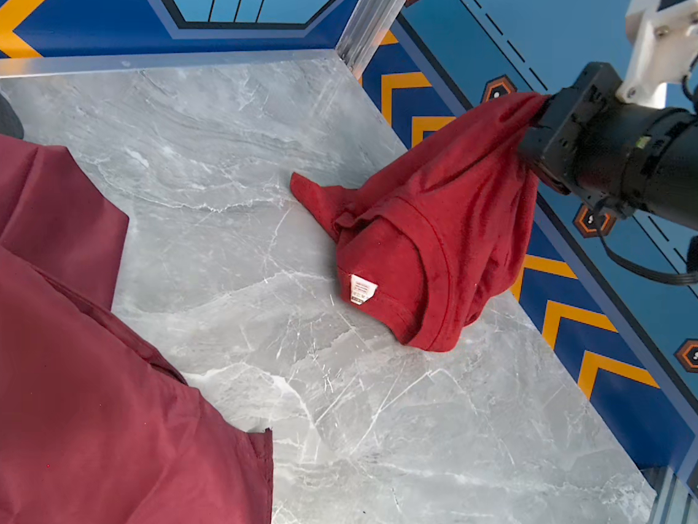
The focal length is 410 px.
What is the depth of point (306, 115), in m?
0.520
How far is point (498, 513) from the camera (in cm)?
40.0
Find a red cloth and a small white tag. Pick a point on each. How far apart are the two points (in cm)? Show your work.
Red cloth: at (433, 230), depth ~ 37.2 cm
Small white tag: at (363, 289), depth ~ 39.9 cm
Offset across the image ~ 7.7 cm
Depth offset = 39.9 - 37.2 = 2.7 cm
Straight-line distance = sqrt(offset across the image**2 + depth offset**2) = sqrt(7.7**2 + 2.7**2) = 8.2 cm
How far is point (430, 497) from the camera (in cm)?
37.2
